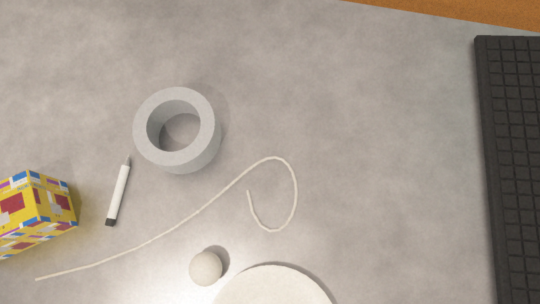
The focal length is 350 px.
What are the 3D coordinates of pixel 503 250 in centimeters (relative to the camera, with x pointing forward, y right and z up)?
(44.2, 28.8, -12.2)

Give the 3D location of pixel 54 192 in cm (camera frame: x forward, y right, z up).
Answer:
(47.3, -29.5, -5.5)

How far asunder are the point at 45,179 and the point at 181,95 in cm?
21.5

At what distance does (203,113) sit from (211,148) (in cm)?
4.8

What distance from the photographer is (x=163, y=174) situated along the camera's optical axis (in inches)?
20.06

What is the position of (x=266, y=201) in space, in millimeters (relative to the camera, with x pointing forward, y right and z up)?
(490, -5, -68)

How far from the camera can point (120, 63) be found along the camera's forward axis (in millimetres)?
567

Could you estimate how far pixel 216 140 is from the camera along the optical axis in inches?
19.38

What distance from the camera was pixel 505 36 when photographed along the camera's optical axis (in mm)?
526

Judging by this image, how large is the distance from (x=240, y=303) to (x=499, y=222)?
13.48 inches

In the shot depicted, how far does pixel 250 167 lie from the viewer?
1.642ft

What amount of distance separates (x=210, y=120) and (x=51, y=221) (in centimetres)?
24.0

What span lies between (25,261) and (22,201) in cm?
11.8

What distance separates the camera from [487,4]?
126.1 centimetres

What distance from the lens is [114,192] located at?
494 mm

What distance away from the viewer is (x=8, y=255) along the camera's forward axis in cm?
48.2

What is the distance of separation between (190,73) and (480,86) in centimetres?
42.8

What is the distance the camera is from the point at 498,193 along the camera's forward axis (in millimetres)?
462
